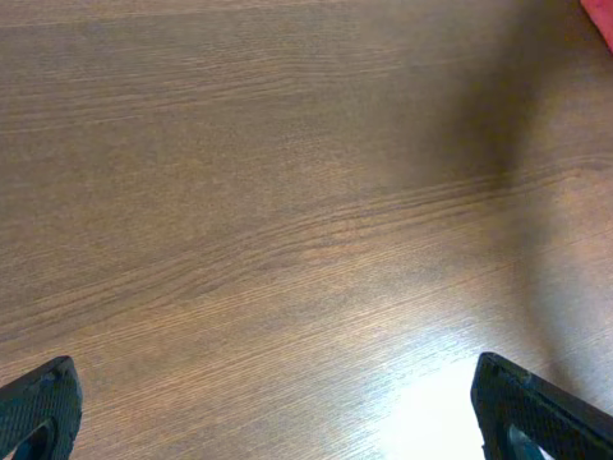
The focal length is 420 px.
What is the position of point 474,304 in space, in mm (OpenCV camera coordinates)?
(168, 75, 426)

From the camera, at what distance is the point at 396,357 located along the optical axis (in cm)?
38.3

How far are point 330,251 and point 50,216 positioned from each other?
0.239 metres

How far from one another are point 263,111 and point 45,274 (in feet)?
0.788

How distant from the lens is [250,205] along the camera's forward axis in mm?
375

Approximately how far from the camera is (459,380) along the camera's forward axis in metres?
0.398

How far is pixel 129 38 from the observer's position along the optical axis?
1.247 ft

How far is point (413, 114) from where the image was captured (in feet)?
1.534

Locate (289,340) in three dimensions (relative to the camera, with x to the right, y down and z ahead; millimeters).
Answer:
(-15, 94, 354)

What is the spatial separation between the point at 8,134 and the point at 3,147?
12 millimetres

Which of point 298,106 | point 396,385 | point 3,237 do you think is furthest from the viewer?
point 298,106

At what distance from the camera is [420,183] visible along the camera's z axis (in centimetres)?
44.5

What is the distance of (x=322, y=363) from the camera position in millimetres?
358

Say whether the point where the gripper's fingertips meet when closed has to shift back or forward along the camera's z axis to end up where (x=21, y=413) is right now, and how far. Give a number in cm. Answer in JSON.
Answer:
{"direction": "back", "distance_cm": 2.4}

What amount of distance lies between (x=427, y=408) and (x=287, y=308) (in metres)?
0.156

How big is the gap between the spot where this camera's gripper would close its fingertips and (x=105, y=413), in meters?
0.263

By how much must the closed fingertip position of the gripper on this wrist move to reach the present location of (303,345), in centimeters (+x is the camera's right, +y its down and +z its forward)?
(0.4, 6.5, 26.2)

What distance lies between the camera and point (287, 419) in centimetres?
33.6

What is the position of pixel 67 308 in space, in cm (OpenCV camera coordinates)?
(-18.2, 6.0, 30.3)

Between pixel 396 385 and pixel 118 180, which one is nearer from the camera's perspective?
pixel 118 180

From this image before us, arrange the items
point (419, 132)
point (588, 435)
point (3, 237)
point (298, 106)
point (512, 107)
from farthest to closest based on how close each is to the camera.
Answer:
point (512, 107) > point (419, 132) > point (298, 106) > point (3, 237) > point (588, 435)

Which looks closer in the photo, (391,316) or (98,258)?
(98,258)

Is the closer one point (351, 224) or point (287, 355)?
point (287, 355)

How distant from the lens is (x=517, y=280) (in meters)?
0.453

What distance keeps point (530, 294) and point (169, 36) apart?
455 mm

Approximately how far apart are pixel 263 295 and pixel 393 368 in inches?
5.36

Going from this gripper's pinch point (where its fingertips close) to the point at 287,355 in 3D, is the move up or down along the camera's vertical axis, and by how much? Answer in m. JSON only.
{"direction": "down", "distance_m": 0.072}
